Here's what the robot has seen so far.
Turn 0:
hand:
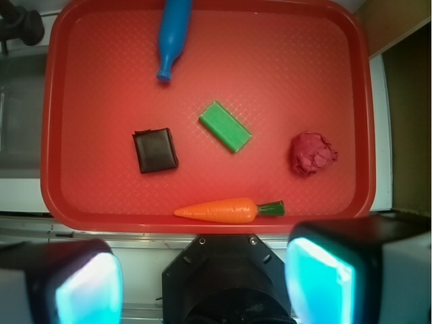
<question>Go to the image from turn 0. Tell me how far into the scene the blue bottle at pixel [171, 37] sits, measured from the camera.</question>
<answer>Roughly 24.8cm.</answer>
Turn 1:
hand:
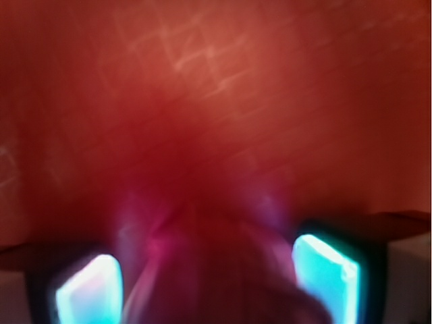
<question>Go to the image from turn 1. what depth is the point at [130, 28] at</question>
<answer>The point at [130, 28] sits about 5.5cm away.</answer>
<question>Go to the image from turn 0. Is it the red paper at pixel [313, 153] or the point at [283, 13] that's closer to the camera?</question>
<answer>Should be the red paper at pixel [313, 153].</answer>
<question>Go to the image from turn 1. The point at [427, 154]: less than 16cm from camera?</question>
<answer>Yes.</answer>
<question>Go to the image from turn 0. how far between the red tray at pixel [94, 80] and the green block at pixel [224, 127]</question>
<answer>About 16.9cm.</answer>
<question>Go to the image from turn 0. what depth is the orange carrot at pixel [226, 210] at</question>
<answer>It's 24.8cm away.</answer>
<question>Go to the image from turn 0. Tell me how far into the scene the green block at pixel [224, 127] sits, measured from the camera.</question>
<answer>Around 25.7cm.</answer>
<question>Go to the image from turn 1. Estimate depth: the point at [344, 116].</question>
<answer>Approximately 6.8cm.</answer>
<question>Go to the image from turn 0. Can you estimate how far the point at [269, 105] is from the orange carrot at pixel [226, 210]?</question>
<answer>It comes to 13.8cm.</answer>
